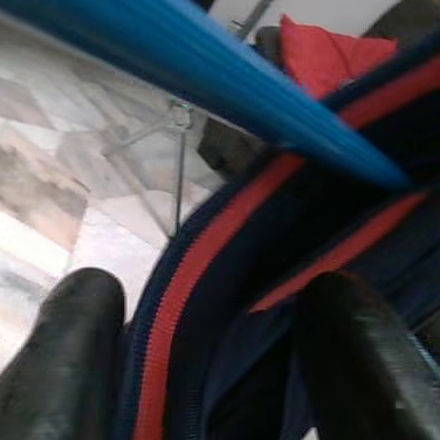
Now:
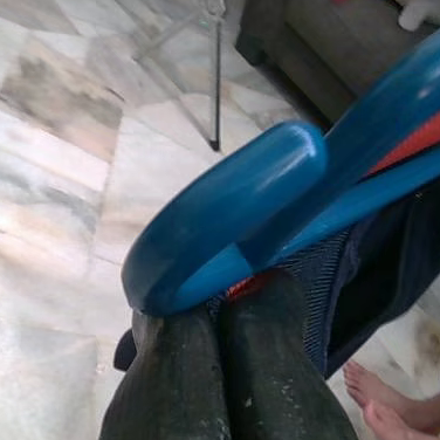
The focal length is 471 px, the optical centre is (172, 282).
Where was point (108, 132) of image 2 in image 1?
[71, 221]
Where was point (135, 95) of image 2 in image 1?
[100, 188]
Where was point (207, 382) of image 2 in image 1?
on the gripper
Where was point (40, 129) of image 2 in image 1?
[5, 213]
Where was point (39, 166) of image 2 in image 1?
[0, 250]
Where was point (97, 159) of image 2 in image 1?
[58, 246]
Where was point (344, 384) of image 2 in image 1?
out of view
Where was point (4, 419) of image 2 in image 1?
out of view
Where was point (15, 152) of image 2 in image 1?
out of view
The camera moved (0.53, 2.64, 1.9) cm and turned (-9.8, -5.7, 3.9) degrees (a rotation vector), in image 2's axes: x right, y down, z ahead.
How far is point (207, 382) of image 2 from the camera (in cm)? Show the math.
Match in image 1: it moves with the camera, so can't triangulate
Depth by eye ≈ 6.2 cm
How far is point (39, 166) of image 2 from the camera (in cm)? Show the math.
Match in image 1: (0, 250)
Lens distortion: small
Corrected for the turn = (0, 250) rotated by (9.8, 5.7, -3.9) degrees = (44, 180)
Parallax in y = 180 − 166 = 14 px
Pixels from centre = 180 − 282 = -102 px
Depth = (focal length × move down − pixels from centre × move ahead) ÷ parallax = (471 × 2.64 − (-102) × 1.9) ÷ 14 = (1243.44 − (-193.8)) ÷ 14 = 1437.24 ÷ 14 = 102.7 cm
